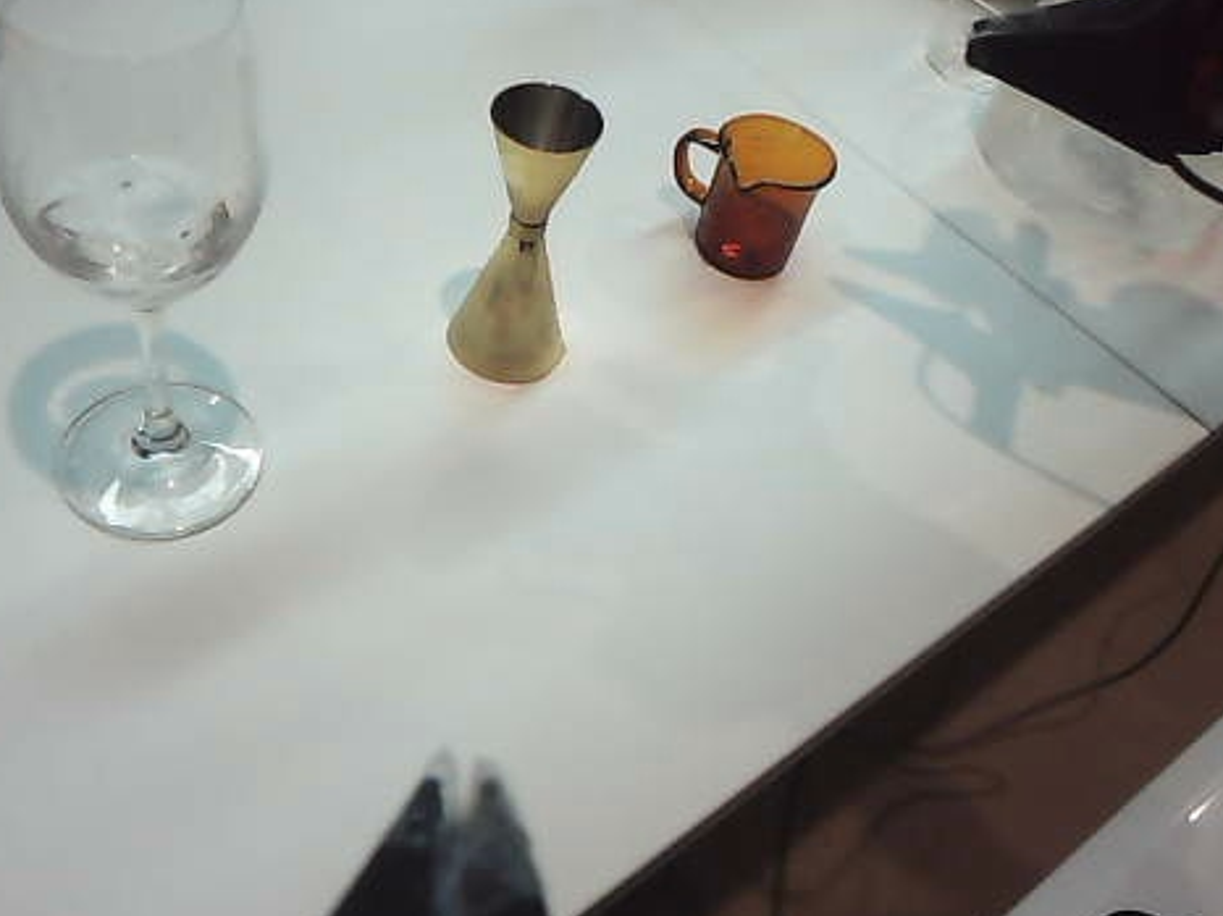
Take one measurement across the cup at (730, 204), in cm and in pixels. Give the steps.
True span ≈ 7.7 cm
Edges: (704, 252), (778, 116)
Span in pixels = √((778 − 704)² + (252 − 116)²) = 155 px
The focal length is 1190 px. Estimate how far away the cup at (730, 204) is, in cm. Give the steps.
Depth = focal length × true span ÷ span in pixels = 1190 × 7.7 ÷ 155 = 59.1 cm
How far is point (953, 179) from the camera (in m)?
0.69
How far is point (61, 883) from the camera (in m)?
0.35
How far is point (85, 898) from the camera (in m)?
0.35
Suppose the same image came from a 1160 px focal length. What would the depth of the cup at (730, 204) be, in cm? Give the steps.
Depth = focal length × true span ÷ span in pixels = 1160 × 7.7 ÷ 155 = 57.6 cm
